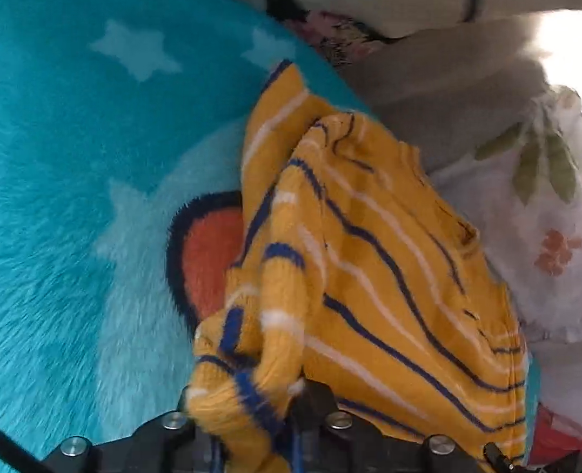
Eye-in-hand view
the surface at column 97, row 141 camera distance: 12.5 cm
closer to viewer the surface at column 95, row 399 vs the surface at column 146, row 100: The surface at column 95, row 399
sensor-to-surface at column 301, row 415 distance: 7.9 cm
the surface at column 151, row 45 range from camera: 15.8 cm
